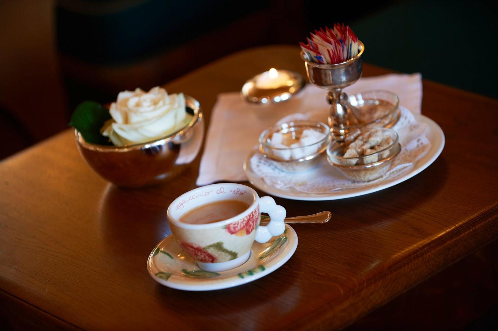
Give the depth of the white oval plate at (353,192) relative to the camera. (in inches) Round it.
34 inches
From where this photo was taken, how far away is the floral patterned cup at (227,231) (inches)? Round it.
30 inches
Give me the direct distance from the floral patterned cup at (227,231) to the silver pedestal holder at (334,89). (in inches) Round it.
12 inches
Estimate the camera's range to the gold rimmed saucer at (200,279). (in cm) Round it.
77 centimetres
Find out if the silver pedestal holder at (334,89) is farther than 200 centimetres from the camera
No
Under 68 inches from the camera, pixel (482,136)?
Yes
